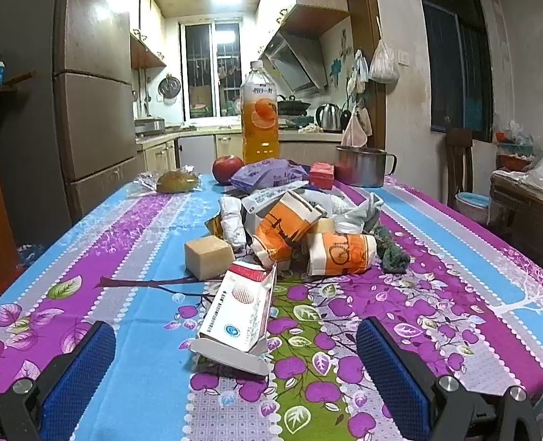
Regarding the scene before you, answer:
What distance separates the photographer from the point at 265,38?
8.411 feet

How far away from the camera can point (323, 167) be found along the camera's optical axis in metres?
0.71

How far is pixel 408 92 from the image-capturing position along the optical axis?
1.47 m

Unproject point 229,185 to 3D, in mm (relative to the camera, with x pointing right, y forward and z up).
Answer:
(-99, 681, 83)

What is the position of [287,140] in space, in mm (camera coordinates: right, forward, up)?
(107, 1750, 491)

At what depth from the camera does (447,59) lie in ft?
4.93

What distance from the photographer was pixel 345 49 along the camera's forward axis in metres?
1.77

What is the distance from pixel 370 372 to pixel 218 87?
382.8cm

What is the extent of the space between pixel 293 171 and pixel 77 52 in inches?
30.40

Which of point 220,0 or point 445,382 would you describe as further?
point 220,0

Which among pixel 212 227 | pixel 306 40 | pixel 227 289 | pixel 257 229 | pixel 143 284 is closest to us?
pixel 227 289

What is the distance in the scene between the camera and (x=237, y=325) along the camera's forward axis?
213mm

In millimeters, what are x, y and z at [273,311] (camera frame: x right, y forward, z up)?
(2, 252, -81)

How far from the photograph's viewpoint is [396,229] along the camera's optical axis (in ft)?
1.44

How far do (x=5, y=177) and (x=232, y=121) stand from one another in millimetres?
3060

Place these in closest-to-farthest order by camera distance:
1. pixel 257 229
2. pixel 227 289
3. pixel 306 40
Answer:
pixel 227 289 → pixel 257 229 → pixel 306 40

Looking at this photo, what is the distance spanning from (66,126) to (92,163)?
0.18 metres

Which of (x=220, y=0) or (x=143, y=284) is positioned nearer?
(x=143, y=284)

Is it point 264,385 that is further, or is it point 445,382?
point 264,385

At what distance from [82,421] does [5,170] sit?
0.98 m

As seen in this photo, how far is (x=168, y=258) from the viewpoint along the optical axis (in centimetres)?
33.9

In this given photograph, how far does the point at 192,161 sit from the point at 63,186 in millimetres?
2437

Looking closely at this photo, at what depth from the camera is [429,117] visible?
1.55 metres
